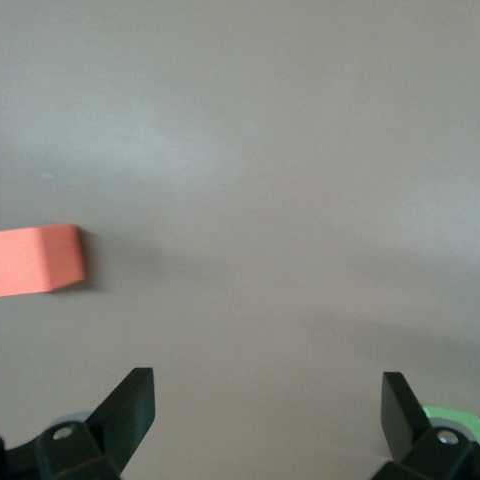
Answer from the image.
[request] Which way must you shift to be aligned with the orange cube at (30,260): left or right?
[reply] The orange cube at (30,260)? left.
[request] Would the hand remain short of the orange cube at (30,260) following a 0.5 meters forward move along its axis? True or false?
[reply] false
